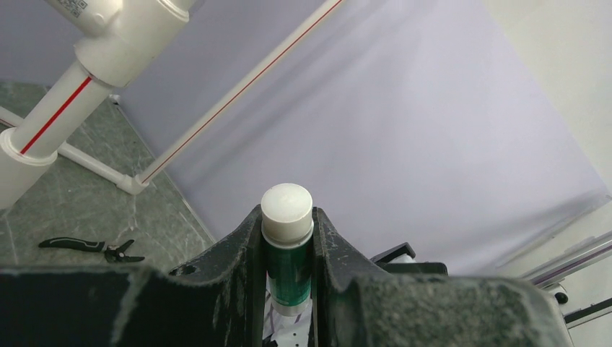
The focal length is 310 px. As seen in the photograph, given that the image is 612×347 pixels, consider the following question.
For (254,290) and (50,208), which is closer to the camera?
(254,290)

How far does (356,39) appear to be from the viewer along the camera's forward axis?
75.0cm

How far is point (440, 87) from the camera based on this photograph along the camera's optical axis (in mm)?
740

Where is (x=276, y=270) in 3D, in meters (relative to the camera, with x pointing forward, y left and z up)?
(0.127, 0.012, -0.039)

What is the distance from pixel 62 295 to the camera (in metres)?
0.03

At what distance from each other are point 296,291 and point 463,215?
0.77 metres

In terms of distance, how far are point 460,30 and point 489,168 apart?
0.34 metres

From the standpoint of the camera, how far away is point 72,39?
645 millimetres

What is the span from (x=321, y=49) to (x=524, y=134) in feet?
1.72

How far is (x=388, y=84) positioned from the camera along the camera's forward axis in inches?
29.82

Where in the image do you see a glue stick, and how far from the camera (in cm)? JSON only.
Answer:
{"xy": [287, 246], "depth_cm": 11.6}

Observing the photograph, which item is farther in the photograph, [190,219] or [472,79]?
[190,219]

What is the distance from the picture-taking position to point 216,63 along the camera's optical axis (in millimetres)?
826

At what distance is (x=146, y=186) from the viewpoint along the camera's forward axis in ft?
2.52

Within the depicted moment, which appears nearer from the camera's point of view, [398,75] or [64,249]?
[64,249]

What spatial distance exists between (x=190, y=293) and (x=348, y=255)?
0.167ft

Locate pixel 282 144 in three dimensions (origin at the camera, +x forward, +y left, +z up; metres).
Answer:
(0.826, 0.060, 0.082)

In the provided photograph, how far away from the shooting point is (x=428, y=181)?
0.78 meters
